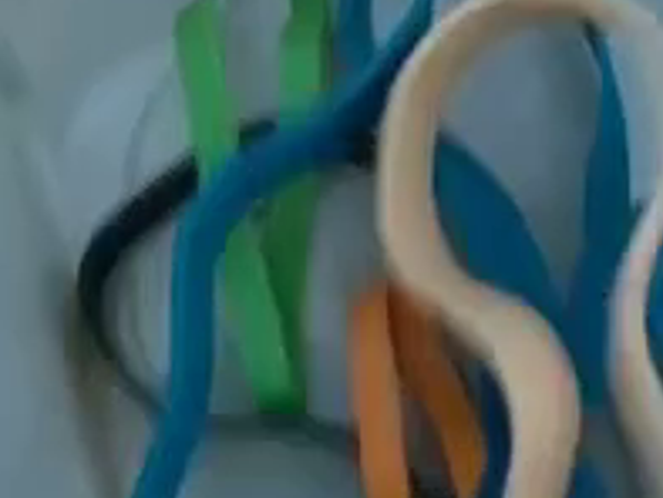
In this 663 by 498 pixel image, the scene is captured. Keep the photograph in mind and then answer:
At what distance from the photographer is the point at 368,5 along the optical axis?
6.99 inches

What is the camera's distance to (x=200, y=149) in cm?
16.6

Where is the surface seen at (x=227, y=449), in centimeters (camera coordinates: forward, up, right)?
(17.2, -3.1, -1.6)

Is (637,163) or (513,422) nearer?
(513,422)

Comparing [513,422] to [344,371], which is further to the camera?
[344,371]

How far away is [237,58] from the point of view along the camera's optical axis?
0.588ft

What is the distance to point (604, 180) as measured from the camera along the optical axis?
0.542ft

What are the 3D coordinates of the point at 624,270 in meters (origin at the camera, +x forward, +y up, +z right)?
(0.153, -0.003, 0.042)

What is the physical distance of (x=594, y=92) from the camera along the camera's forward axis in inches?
7.02

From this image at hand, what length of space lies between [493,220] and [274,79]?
0.043m

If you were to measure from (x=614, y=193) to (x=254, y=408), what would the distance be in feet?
0.209

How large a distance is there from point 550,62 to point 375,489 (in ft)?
0.247

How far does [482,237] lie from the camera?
0.161m

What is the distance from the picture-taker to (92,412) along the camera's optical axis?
0.171m

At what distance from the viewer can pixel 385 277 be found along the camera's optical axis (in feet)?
0.570

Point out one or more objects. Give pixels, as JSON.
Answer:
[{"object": "tan band", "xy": [408, 180]}]

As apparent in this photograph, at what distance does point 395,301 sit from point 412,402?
0.016m
